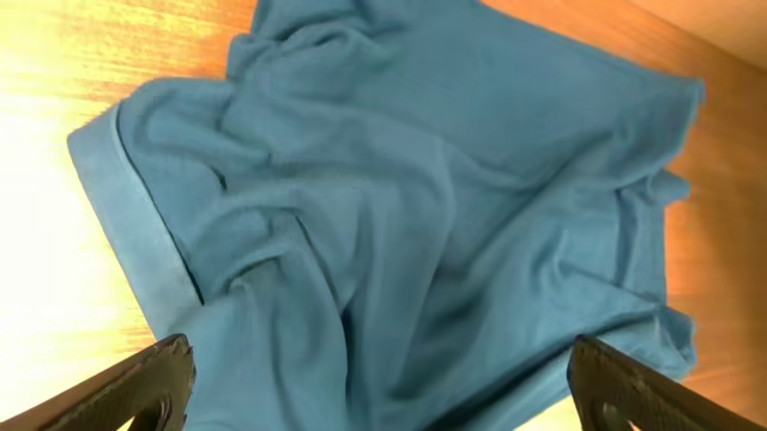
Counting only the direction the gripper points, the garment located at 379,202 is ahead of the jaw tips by 198 mm.
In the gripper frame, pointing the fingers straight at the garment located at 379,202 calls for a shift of 3 mm to the left and 48 mm down.
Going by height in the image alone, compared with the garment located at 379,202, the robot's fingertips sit lower.
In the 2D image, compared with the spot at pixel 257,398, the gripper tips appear higher.
